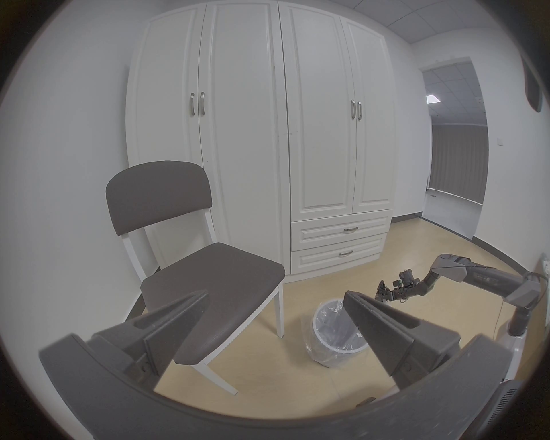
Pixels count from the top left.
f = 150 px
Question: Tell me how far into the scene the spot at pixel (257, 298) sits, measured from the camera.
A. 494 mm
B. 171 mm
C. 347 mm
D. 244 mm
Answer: C

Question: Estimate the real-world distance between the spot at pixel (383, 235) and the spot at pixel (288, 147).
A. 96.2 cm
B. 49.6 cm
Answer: A

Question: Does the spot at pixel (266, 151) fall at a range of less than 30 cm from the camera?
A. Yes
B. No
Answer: B

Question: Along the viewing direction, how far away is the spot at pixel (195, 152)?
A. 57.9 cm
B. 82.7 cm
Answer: A

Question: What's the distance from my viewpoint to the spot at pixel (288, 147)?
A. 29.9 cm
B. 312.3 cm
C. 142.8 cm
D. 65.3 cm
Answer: D

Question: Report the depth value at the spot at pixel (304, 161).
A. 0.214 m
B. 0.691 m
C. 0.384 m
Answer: B

